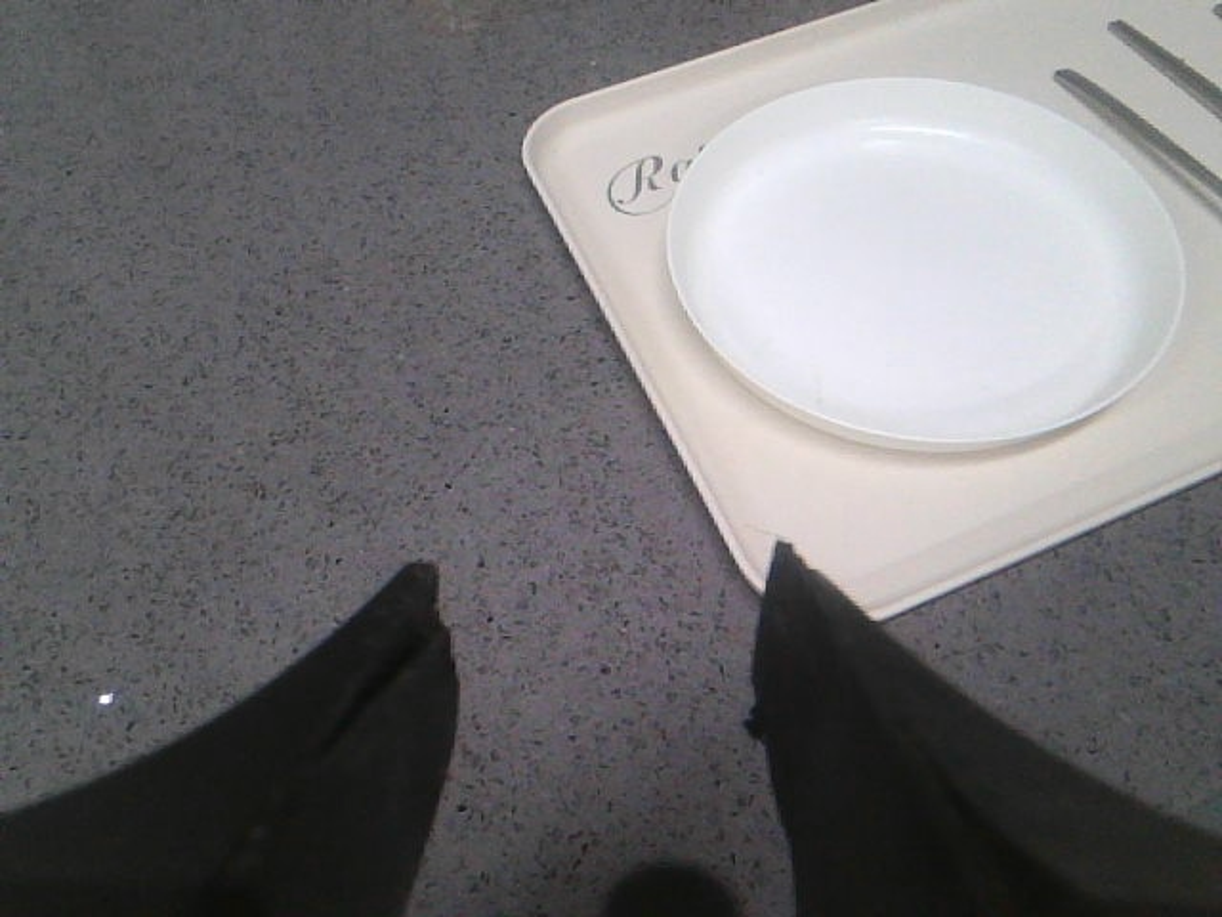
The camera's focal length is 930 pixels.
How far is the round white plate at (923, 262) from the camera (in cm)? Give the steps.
Real size: about 18.2 cm
Opposite edges: (671, 264), (1182, 264)
Apparent size = 1182 - 671 = 511 px
Depth = focal length * real size / apparent size = 930 * 18.2 / 511 = 33.1 cm
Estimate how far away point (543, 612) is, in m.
0.295
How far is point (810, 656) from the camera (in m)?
0.104
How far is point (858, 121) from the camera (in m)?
0.401
